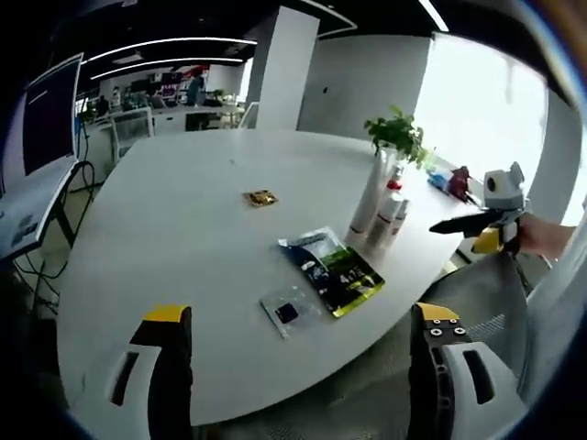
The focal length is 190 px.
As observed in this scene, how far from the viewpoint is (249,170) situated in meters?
0.556

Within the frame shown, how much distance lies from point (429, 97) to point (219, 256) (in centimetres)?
285.6

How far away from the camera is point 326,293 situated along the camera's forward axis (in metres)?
0.256

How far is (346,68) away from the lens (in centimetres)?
246.9

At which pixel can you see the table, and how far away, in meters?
[422,252], 0.381 meters

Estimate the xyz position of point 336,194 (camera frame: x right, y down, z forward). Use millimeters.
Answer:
(106, -69, 525)

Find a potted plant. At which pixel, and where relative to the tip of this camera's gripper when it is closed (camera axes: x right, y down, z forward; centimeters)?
(399, 136), offset (55.9, -50.8, 76.2)

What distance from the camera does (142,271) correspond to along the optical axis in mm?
214

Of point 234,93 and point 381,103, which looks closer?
point 381,103

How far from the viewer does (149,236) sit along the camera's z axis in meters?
0.273

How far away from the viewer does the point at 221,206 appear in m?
0.384

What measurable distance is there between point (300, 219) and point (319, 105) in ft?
11.354

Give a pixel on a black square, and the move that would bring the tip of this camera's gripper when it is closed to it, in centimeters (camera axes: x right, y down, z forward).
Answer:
(287, 313), offset (-1.0, 6.7, 10.1)

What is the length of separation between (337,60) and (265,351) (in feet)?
12.586

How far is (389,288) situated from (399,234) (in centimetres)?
18.7

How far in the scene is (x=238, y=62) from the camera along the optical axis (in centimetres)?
400.1

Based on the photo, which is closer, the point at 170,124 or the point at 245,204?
the point at 245,204

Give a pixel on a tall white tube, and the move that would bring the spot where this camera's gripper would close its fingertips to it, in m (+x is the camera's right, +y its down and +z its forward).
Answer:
(371, 193), offset (0.123, -0.092, 0.172)

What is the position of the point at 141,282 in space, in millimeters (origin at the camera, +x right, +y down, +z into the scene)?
(-222, 90, 200)

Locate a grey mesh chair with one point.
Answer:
(477, 306)

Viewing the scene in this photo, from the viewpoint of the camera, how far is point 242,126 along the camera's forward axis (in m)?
1.822

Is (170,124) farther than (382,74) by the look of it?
No
